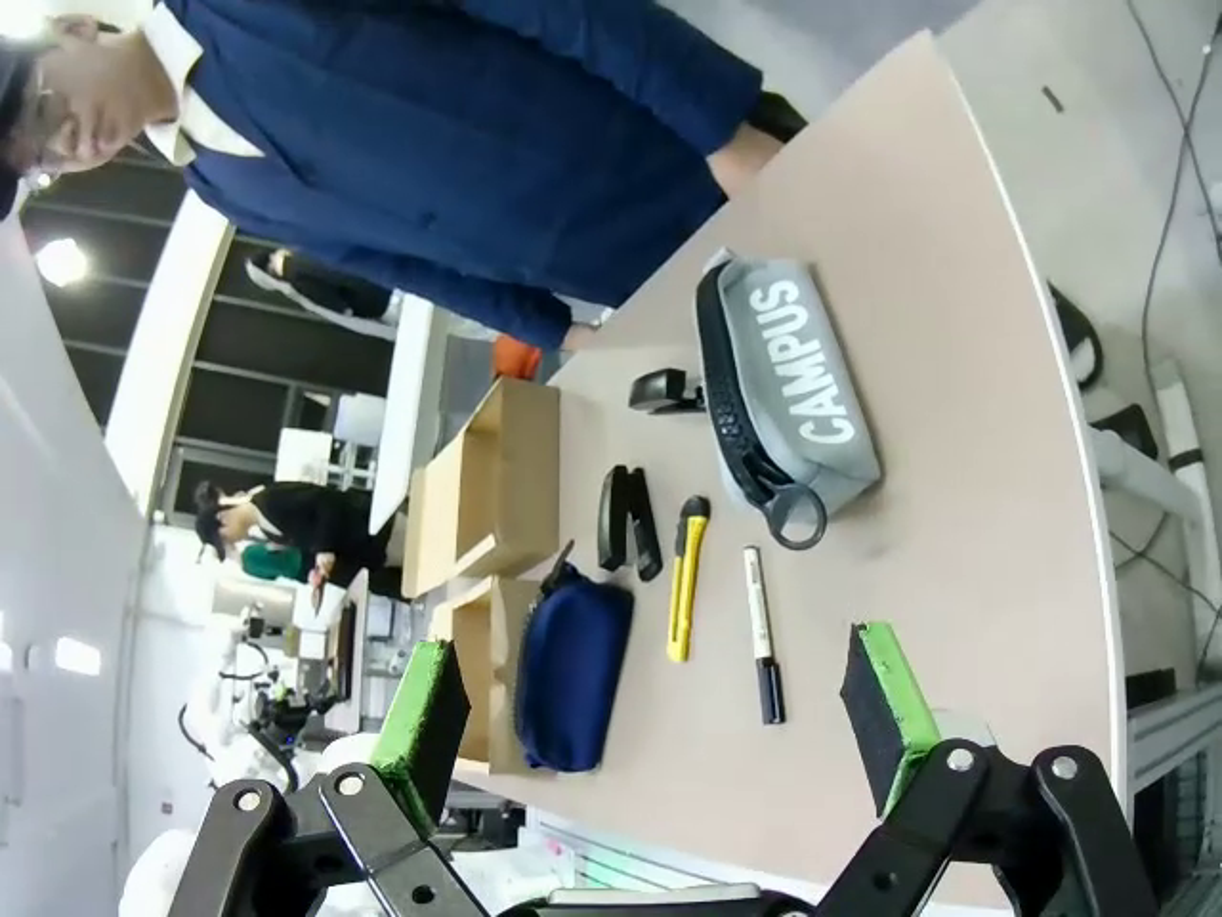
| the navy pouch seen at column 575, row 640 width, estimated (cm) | 10.0 |
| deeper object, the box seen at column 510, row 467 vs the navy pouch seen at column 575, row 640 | box |
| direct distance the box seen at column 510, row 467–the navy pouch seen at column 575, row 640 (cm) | 28.9 |
